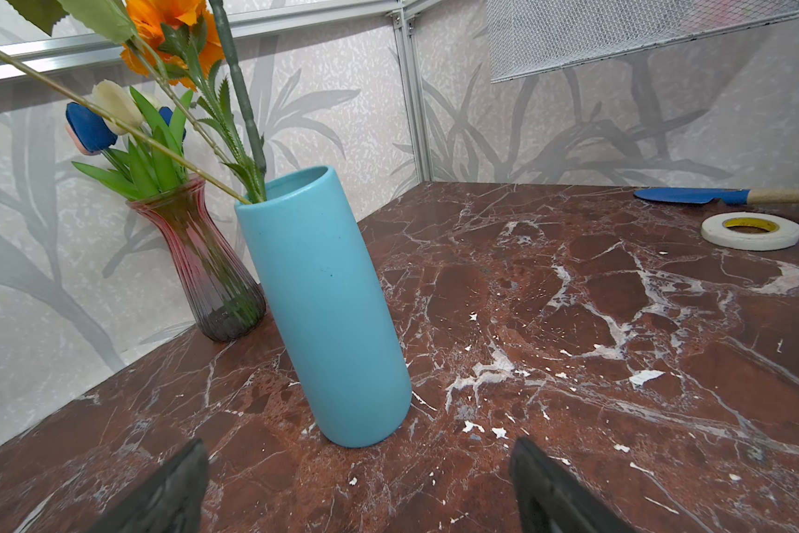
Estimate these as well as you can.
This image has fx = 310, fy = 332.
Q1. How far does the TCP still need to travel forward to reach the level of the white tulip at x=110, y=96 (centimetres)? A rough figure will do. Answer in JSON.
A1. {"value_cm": 29}

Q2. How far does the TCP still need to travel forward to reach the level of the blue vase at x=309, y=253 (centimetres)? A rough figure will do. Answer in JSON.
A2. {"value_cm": 13}

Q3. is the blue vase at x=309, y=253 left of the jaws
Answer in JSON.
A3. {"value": true}

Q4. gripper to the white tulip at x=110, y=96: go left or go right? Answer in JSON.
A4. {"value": "left"}

